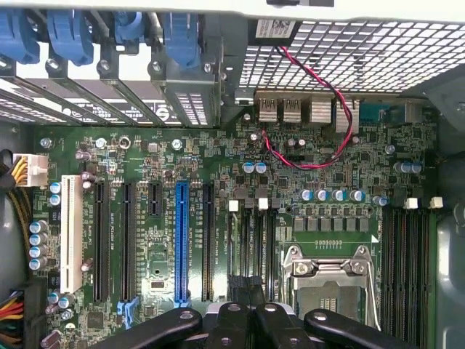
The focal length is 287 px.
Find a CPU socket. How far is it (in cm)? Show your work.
Pixel: (331, 280)
Endpoints: (287, 286), (375, 285)
Apparent span = √((375 − 287)² + (286 − 285)²) = 88 px
Actual span ≈ 7.1 cm
Depth = focal length × actual span ÷ apparent span = 287 × 7.1 ÷ 88 = 23.2 cm
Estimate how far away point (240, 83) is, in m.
0.182
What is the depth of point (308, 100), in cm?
20.5
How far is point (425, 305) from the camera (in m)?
0.233
